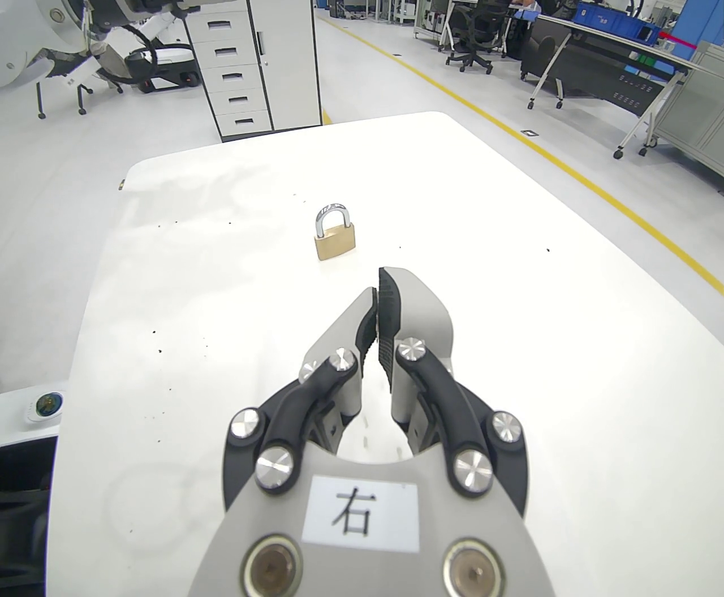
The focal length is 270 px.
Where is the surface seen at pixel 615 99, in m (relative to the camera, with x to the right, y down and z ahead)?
(2.089, -1.456, 1.981)

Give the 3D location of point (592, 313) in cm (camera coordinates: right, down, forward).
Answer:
(22.7, 3.1, 24.8)

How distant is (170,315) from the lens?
265 millimetres

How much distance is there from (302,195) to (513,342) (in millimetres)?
313

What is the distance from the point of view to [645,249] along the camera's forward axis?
132.1 cm

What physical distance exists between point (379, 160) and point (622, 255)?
34.6 centimetres

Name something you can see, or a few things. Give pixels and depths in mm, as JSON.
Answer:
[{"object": "padlock", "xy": [335, 239], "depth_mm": 292}]

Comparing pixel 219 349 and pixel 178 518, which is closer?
pixel 178 518

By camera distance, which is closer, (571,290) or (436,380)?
(436,380)

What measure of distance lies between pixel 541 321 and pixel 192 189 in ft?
1.597

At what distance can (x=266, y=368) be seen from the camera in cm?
22.7

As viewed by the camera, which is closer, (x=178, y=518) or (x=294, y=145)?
(x=178, y=518)

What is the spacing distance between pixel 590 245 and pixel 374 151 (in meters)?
0.333

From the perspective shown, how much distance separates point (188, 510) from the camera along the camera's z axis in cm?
16.6

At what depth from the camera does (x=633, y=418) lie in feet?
0.620

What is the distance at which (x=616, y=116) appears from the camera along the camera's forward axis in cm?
242.9

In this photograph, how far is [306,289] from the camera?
0.278 metres

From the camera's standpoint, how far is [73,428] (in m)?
0.199
